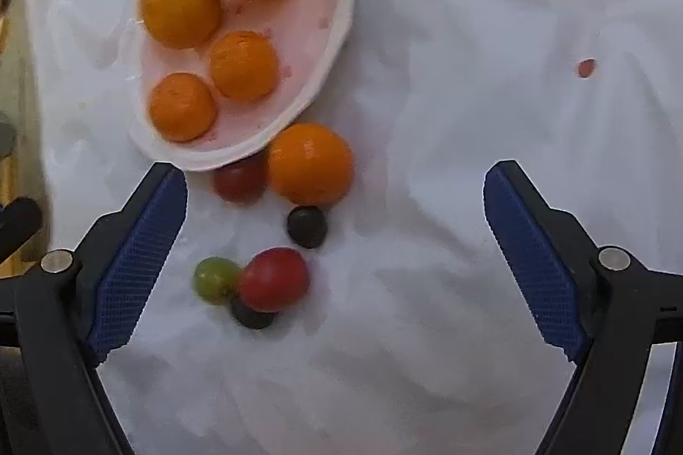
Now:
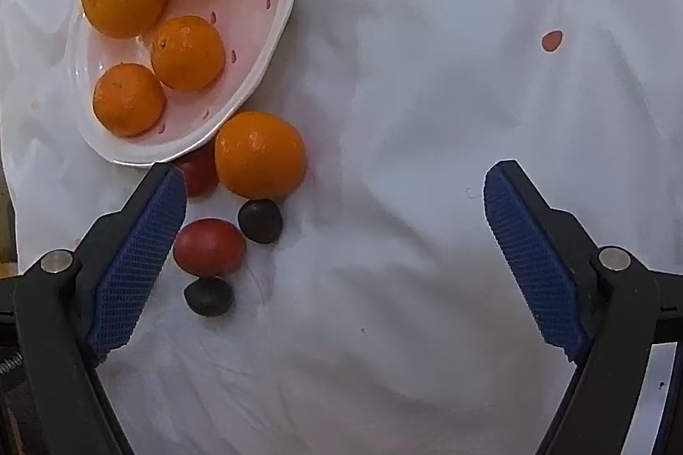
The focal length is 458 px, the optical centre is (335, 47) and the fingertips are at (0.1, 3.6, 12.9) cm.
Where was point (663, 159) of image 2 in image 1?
out of view
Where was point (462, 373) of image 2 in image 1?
[489, 371]
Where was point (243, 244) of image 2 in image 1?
[288, 248]
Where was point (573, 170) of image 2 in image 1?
[598, 184]
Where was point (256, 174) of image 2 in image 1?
[307, 181]
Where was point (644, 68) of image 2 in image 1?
[669, 94]
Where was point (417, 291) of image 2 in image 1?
[452, 292]
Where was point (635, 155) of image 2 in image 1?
[657, 172]
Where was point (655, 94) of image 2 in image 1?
[678, 118]
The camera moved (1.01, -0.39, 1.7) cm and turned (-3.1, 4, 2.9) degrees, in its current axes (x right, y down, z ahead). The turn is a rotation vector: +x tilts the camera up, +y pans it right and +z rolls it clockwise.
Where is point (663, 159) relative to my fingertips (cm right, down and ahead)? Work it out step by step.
Same point in image 1: out of view, so can't triangulate
Depth by eye ≈ 12.7 cm
Right of the camera ≈ 11.5 cm
Down from the camera ≈ 3.9 cm
From the fingertips = (right, down, depth) - fingertips = (11.5, 3.9, 12.7) - (0.1, 3.6, 12.9) = (11.4, 0.3, -0.2) cm
Between the fingers? no
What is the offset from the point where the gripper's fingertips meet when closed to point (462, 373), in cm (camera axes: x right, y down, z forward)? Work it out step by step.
Same point in image 1: (489, 371)
Lens distortion: significant, but it mostly cancels in the depth
Corrected for the turn = (489, 371) rotated by (3.1, -4, -2.9) degrees = (464, 322)
Parallax in y = 322 - 373 = -51 px
Pixels from centre = 322 - 47 = 275 px
Depth = (focal length × move down - pixels from centre × move ahead) / parallax = (458 × (-0.39) - 275 × 1.7) / (-51) = (-178.62 - 467.5) / (-51) = -646.12 / (-51) = 12.7 cm
Right of the camera ≈ 4.5 cm
Down from the camera ≈ 11.6 cm
From the fingertips = (right, down, depth) - fingertips = (4.5, 11.6, 12.7) - (0.1, 3.6, 12.9) = (4.4, 8.0, -0.2) cm
Between the fingers? no
